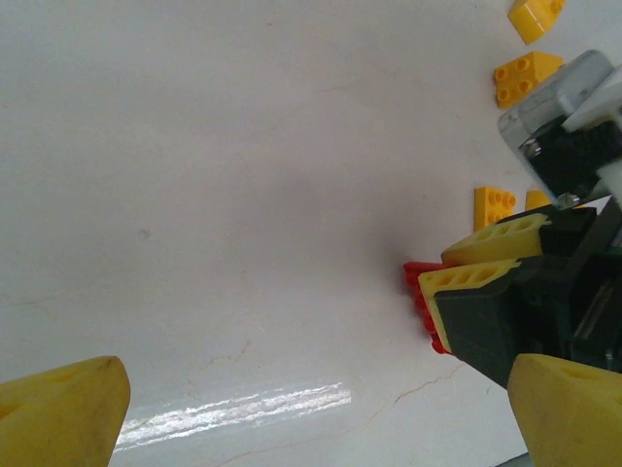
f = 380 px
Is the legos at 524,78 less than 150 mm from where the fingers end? No
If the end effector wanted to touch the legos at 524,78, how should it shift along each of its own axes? 152 mm to the right, 54 mm up, 230 mm forward
